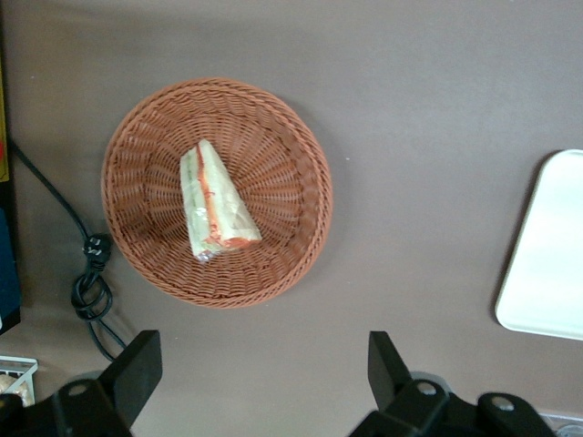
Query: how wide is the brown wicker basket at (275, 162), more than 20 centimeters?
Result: yep
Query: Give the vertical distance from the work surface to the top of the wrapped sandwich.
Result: Its top is 12.9 centimeters up.
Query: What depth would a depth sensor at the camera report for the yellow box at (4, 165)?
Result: Estimated at 47.0 centimeters.
